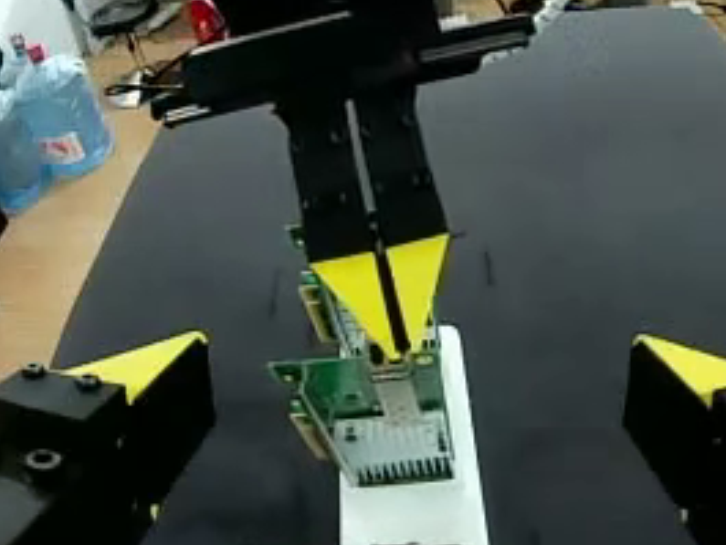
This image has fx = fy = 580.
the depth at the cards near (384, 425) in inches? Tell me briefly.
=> Roughly 9.7 inches.
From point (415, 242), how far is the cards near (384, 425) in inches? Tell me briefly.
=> Somewhere around 3.9 inches.
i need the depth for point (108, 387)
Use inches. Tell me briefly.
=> It's about 3.3 inches away.
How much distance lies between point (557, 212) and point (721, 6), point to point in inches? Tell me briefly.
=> About 95.0 inches, straight-line.
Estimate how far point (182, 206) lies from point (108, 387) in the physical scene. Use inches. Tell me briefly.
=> 18.5 inches
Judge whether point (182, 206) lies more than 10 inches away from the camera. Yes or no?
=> Yes.
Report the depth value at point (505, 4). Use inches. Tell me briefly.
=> Depth: 91.3 inches.
